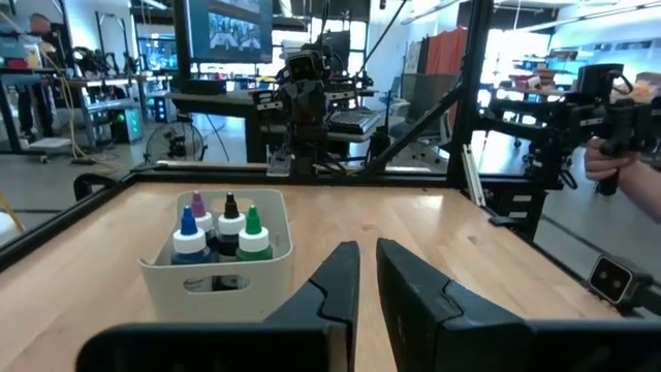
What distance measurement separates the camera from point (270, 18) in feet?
5.250

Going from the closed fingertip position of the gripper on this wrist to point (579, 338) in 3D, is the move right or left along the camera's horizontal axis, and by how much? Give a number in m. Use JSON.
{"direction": "right", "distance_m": 0.017}

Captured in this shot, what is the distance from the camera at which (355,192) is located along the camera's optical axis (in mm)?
734

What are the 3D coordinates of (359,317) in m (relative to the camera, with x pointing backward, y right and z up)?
(-0.357, 0.029, -0.137)

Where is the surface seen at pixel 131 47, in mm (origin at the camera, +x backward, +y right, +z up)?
(-4305, -2616, 1850)

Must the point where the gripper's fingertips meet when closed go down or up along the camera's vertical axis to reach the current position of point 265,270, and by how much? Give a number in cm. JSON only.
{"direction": "down", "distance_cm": 5.1}

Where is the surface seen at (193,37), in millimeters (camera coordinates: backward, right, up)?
(-1127, -473, 515)

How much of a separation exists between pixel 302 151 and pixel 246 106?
461 mm

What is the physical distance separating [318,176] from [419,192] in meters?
0.232

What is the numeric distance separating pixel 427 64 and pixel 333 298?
14.462 ft

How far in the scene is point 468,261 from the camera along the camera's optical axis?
0.475 metres

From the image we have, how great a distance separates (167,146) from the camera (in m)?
3.238

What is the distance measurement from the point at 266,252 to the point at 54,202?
2.990m

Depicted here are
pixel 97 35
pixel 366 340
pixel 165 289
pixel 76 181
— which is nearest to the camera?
pixel 165 289

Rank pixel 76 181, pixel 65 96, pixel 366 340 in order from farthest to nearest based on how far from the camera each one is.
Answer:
pixel 65 96, pixel 76 181, pixel 366 340

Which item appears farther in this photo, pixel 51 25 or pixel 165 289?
pixel 51 25

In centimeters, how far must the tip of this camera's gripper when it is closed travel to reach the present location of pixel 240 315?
23.4

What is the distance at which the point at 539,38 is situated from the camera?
4303mm

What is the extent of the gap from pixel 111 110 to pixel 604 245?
16.982 ft

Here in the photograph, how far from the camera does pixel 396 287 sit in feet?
0.273

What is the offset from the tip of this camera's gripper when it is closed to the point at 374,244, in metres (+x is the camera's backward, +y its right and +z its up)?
(-0.404, 0.053, -0.065)

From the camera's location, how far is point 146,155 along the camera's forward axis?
3.151 meters

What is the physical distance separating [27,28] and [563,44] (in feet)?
20.218

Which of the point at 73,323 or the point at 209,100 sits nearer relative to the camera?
the point at 73,323

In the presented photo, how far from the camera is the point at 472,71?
70.9cm

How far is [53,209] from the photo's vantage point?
2.379m

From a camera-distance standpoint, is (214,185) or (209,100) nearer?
(214,185)
